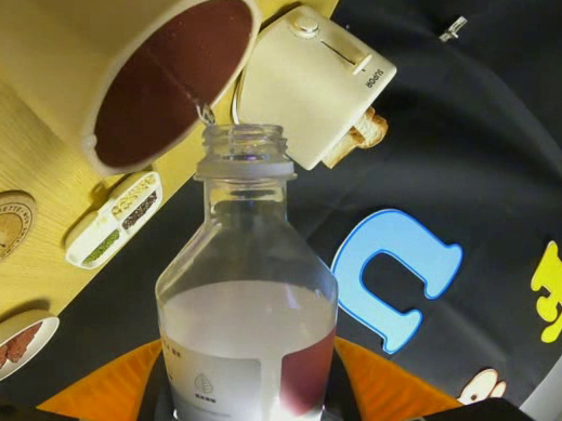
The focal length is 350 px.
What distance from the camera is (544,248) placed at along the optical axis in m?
0.906

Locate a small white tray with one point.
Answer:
(114, 220)

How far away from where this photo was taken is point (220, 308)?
0.312 ft

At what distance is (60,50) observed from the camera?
0.067m

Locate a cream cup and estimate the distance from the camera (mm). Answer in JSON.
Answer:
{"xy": [109, 42], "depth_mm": 64}

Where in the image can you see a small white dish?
(8, 350)

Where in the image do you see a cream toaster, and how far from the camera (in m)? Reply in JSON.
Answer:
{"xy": [317, 82], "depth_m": 0.377}

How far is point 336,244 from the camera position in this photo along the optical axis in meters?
0.759

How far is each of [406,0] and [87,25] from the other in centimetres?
115.9

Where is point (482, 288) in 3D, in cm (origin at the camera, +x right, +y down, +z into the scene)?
(54.2, 24.5, 82.5)

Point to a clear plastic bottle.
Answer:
(247,307)

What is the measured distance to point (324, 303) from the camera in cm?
10.5

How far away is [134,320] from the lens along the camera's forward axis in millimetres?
626

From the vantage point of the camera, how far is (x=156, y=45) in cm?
12.4

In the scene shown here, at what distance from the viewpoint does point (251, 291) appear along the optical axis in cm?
9.6

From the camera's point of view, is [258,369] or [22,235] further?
[22,235]

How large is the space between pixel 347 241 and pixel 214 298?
69.1cm

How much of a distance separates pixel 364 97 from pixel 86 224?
336mm

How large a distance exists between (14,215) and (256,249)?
0.203m

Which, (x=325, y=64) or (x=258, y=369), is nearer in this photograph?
(x=258, y=369)

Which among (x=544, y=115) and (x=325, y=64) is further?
(x=544, y=115)

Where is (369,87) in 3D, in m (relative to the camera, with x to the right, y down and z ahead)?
(0.106, -0.163, 0.383)
